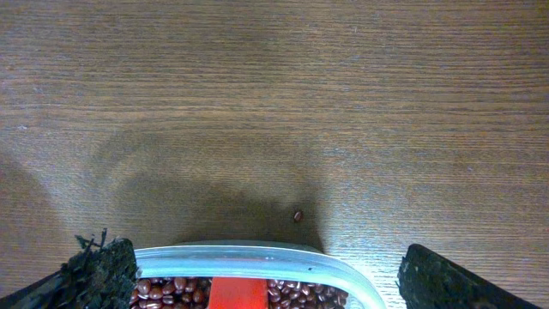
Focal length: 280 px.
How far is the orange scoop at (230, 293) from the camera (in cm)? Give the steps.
Real span ≈ 3.0 cm
Edge pixels: (210, 293), (266, 293)
Span in pixels = 266 - 210 = 56 px
Depth = focal length × real span / span in pixels = 280 × 3.0 / 56 = 15.0 cm
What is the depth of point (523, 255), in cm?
20.0
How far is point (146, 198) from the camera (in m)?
0.203
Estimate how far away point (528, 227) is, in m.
0.198
